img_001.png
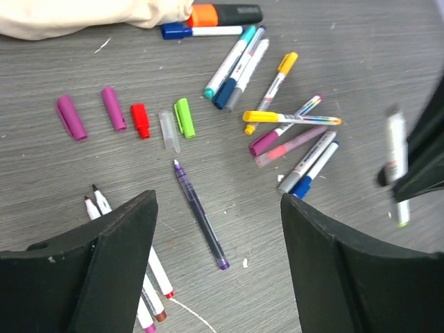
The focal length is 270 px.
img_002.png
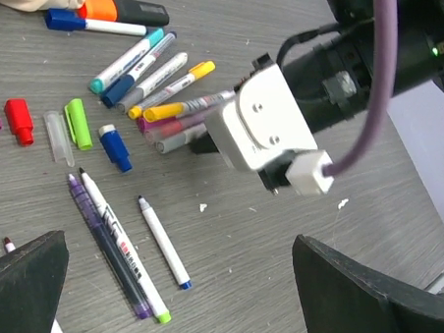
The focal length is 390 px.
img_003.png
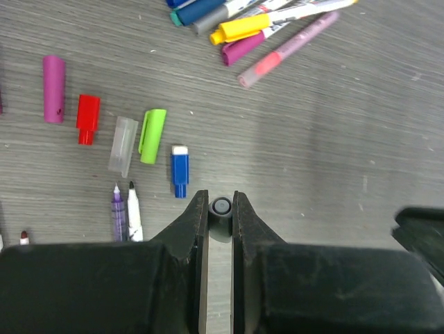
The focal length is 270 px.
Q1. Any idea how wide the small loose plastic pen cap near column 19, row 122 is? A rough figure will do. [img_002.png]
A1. 16 mm

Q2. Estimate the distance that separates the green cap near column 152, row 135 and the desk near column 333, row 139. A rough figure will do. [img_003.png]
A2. 180 mm

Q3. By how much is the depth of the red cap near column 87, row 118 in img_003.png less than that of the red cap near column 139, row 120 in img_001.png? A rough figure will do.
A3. 80 mm

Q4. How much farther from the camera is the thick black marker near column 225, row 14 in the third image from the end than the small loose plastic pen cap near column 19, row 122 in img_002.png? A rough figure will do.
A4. 53 mm

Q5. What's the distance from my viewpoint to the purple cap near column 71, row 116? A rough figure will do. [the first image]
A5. 243 mm

